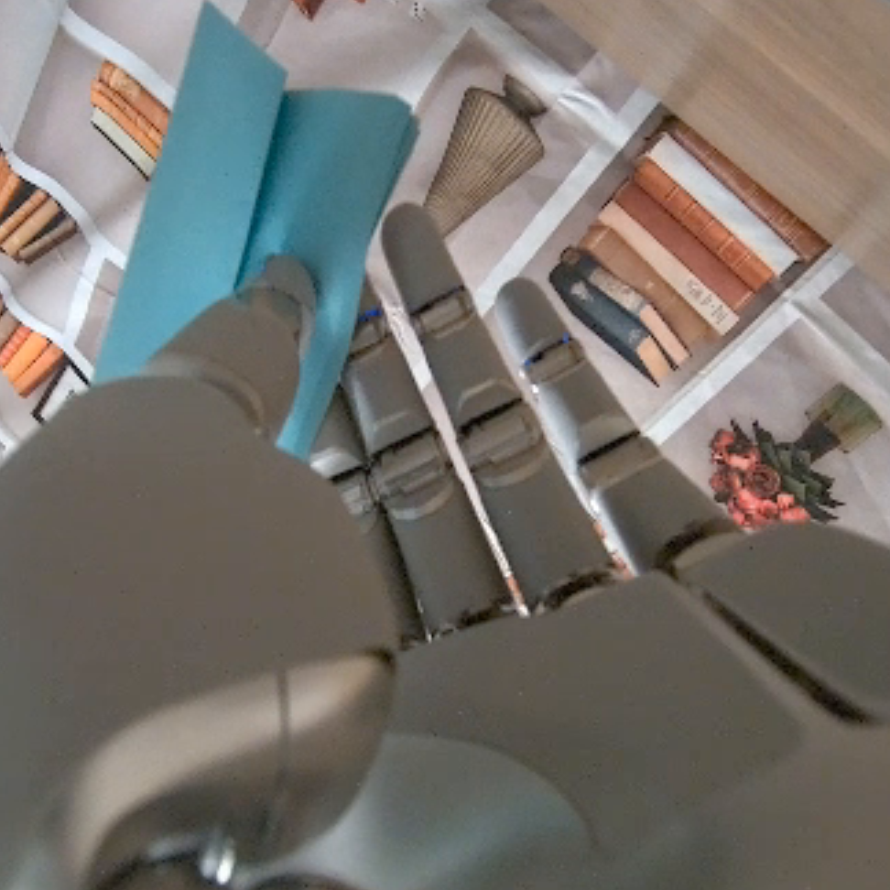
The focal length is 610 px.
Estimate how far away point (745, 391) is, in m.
0.458
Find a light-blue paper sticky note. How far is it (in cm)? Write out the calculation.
Pixel: (281, 163)
Edges: (149, 198), (361, 264)
Size in pixels = √((361 − 149)² + (264 − 198)²) = 222 px
Real size ≈ 4.6 cm
Distance = focal length × real size ÷ size in pixels = 610 × 4.6 ÷ 222 = 12.6 cm
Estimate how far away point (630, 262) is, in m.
0.471
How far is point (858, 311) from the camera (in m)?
0.423
